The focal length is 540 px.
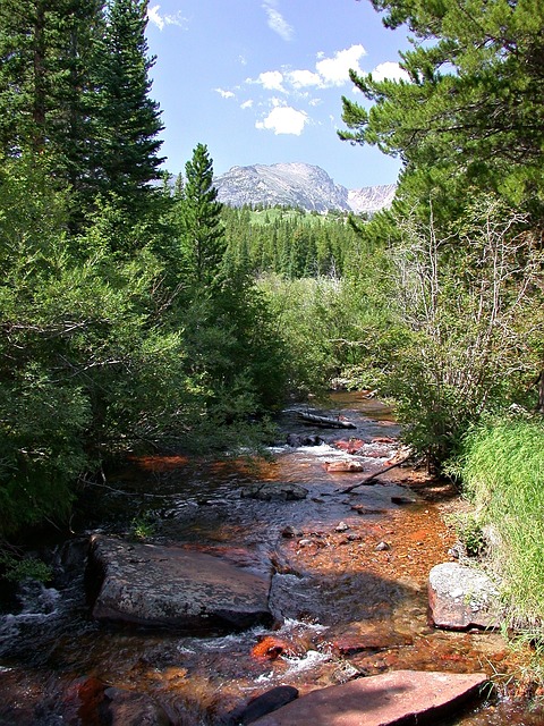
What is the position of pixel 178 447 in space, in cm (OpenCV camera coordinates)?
(-194, 175, 1112)

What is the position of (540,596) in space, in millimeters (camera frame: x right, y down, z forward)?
(2429, 2110, 4859)

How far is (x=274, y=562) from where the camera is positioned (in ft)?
25.2

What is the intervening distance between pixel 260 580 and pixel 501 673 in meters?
3.00

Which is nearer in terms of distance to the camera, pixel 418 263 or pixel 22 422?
pixel 22 422

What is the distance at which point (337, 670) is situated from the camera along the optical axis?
507cm

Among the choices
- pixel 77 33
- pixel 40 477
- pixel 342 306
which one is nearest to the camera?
pixel 40 477

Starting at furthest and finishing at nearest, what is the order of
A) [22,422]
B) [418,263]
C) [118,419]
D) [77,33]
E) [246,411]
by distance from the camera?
[77,33]
[246,411]
[418,263]
[118,419]
[22,422]

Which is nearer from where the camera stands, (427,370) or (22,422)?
(22,422)

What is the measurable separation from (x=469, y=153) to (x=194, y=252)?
31.6m

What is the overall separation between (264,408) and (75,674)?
1466 centimetres

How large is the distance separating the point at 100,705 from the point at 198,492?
6.43m

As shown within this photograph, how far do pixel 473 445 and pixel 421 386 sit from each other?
1567mm

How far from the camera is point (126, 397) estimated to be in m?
8.28

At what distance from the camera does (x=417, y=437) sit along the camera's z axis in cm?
1034

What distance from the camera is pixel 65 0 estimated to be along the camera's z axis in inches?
609

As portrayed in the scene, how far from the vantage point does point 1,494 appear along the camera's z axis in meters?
6.88

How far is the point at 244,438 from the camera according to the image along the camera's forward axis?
34.4 ft

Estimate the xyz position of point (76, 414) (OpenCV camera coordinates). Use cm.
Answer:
(-234, 62, 641)

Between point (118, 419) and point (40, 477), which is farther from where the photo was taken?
point (118, 419)

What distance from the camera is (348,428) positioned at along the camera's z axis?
17688 mm

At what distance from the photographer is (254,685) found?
4.88 metres

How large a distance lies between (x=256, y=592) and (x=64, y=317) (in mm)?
4113
